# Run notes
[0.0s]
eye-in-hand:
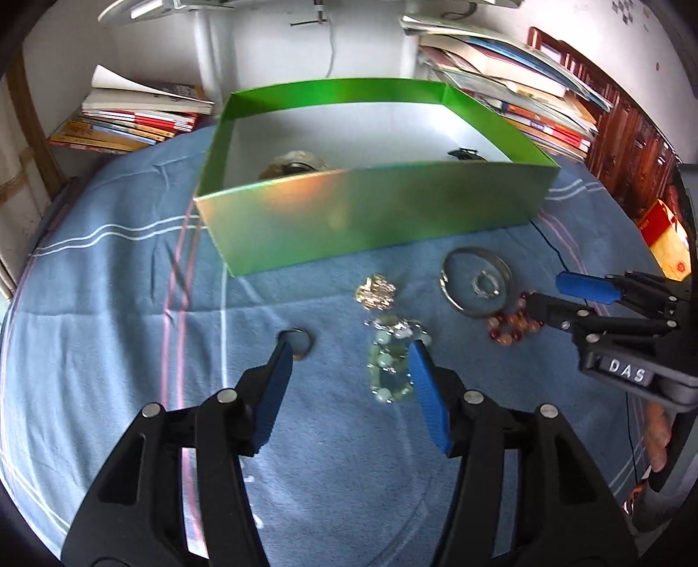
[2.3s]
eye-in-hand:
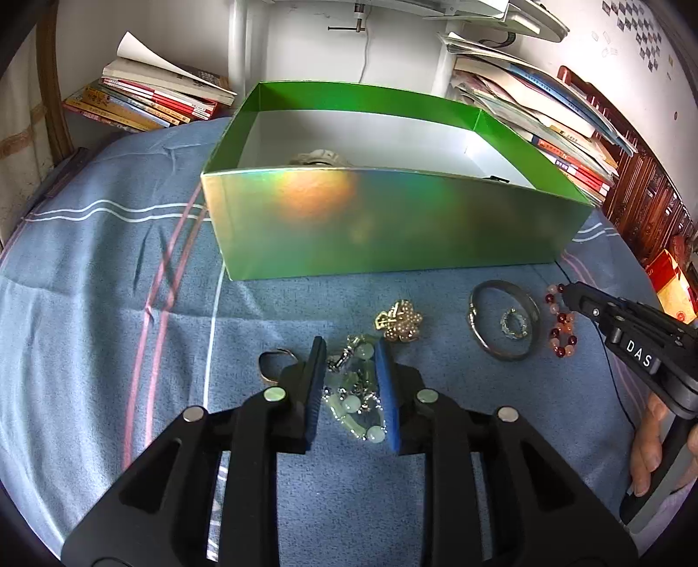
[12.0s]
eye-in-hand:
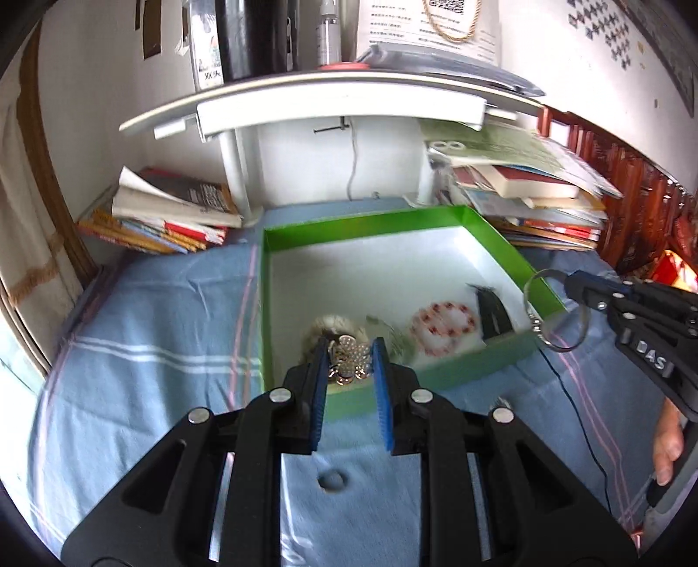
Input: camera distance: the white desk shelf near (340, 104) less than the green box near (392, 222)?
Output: Yep
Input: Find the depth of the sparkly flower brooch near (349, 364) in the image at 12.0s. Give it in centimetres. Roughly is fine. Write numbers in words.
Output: Twelve centimetres
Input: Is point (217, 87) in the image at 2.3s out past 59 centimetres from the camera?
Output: Nope
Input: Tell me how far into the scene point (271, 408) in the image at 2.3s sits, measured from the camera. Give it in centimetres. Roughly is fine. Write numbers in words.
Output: Seven centimetres
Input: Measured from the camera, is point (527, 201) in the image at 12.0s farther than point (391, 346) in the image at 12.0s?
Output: Yep
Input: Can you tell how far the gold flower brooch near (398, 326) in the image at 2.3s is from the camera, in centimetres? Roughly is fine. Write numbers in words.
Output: Thirteen centimetres
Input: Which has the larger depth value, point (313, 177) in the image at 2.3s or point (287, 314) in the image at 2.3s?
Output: Point (287, 314) in the image at 2.3s
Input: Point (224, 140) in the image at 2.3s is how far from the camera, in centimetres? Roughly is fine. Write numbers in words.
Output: Twelve centimetres
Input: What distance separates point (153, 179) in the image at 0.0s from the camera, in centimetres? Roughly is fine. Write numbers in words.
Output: Twenty-five centimetres
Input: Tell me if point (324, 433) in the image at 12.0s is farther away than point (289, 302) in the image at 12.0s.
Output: Nope
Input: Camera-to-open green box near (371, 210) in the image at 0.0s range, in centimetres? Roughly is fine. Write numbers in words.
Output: Sixteen centimetres
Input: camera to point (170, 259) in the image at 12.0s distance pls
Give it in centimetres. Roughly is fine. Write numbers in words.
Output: Thirty-seven centimetres
